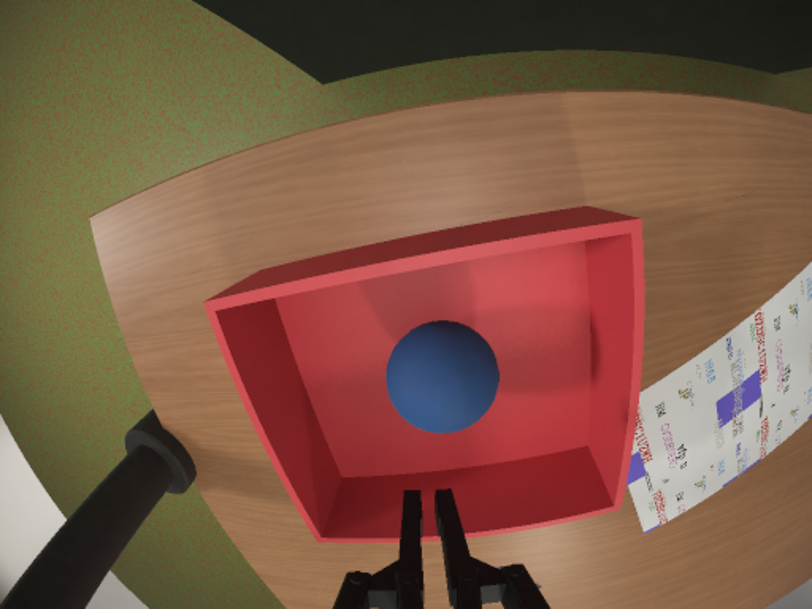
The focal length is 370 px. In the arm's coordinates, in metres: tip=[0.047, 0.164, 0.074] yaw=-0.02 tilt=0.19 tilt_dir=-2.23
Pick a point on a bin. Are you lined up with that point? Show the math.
Bin: at (538, 340)
Going straight down, the gripper lands at: (433, 424)
Gap right in the picture ≈ 0.068 m
Gap up in the picture ≈ 0.022 m
Picture right, in the arm's axes = (cos(yaw), sin(yaw)) = (cos(-0.02), sin(-0.02)) = (1.000, -0.020)
Picture up, in the arm's axes = (-sin(yaw), cos(yaw)) = (0.020, 1.000)
Move = gap right × picture right + gap up × picture up = 0.068 × (1.000, -0.020) + 0.022 × (0.020, 1.000) = (0.068, 0.021) m
New position = tip + move = (0.047, 0.164) + (0.068, 0.021) = (0.115, 0.185) m
Length of the move = √(0.068² + 0.021²) = 0.071 m
Lined up (within 0.02 m)? 0.071 ≥ 0.02, so no
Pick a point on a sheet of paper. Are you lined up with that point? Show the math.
Sheet of paper: at (723, 408)
Going straight down, the gripper lands at: (433, 424)
Gap right in the picture ≈ 0.269 m
Gap up in the picture ≈ -0.048 m, after correcting for the viewing angle (in raw pixels, the point is above the landing spot)
Picture right, in the arm's axes = (cos(yaw), sin(yaw)) = (cos(-0.02), sin(-0.02)) = (1.000, -0.020)
Picture up, in the arm's axes = (-sin(yaw), cos(yaw)) = (0.020, 1.000)
Move = gap right × picture right + gap up × picture up = 0.269 × (1.000, -0.020) + (-0.048) × (0.020, 1.000) = (0.268, -0.053) m
New position = tip + move = (0.047, 0.164) + (0.268, -0.053) = (0.315, 0.111) m
Length of the move = √(0.268² + (-0.053)²) = 0.273 m
Lined up (within 0.02 m)? 0.273 ≥ 0.02, so no
